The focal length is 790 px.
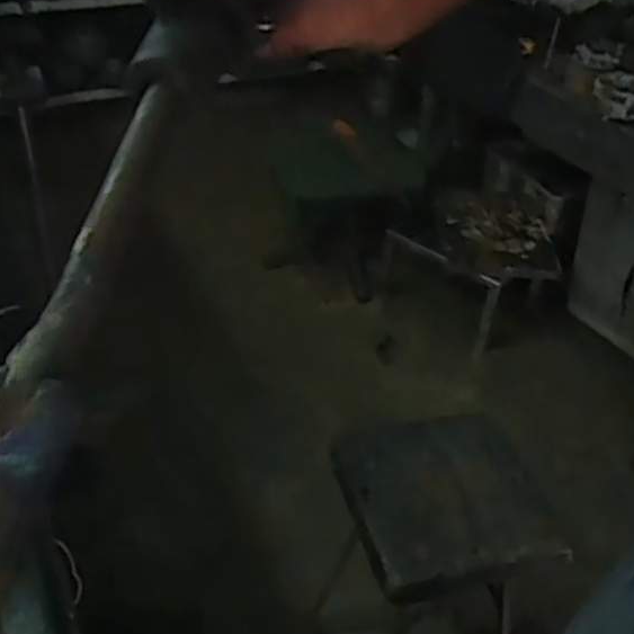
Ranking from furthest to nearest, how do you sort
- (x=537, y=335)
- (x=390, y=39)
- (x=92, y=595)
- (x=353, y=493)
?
(x=537, y=335) → (x=92, y=595) → (x=353, y=493) → (x=390, y=39)

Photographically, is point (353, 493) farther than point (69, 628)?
Yes

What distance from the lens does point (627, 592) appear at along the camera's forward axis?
470 millimetres

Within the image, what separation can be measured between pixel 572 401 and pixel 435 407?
380 millimetres

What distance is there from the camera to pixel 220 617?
142.7 centimetres

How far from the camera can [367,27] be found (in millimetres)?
227

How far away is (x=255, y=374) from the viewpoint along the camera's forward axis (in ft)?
6.436

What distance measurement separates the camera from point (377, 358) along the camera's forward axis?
219.1 cm

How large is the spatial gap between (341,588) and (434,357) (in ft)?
2.870

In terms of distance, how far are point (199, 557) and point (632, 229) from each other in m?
1.364

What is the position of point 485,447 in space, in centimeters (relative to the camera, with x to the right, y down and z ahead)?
(23.6, 18.3, 111.5)

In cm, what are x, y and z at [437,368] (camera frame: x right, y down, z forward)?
(32.6, 14.0, 215.2)

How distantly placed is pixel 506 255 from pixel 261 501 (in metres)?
0.928

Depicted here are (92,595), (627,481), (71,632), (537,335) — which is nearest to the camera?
(71,632)

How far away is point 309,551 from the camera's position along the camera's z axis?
5.011 ft

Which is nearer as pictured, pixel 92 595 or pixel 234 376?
pixel 92 595

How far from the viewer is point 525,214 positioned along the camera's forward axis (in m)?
2.323

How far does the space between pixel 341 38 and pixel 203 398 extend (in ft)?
5.460

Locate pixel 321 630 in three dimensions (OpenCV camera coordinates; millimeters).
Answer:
(8, 567, 1443)

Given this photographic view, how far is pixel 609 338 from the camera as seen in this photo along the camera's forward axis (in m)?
2.178

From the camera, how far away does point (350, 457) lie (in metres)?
1.132

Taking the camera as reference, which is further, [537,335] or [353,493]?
[537,335]

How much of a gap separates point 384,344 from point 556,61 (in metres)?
0.868
